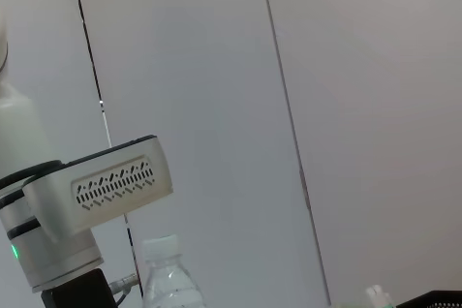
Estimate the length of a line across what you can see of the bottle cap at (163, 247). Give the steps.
Physical size ≈ 3.0 cm
Edge pixels: (144, 251), (178, 245)
Size in the image = √((178 − 144)² + (251 − 245)²) = 35 px
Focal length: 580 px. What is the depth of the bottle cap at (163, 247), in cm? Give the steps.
Depth = focal length × physical size ÷ size in the image = 580 × 3.0 ÷ 35 = 49.7 cm
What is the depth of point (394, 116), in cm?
58.7
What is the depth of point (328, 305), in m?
0.70
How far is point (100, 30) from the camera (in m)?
0.97
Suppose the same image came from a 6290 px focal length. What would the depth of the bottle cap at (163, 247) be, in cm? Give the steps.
Depth = focal length × physical size ÷ size in the image = 6290 × 3.0 ÷ 35 = 539.1 cm
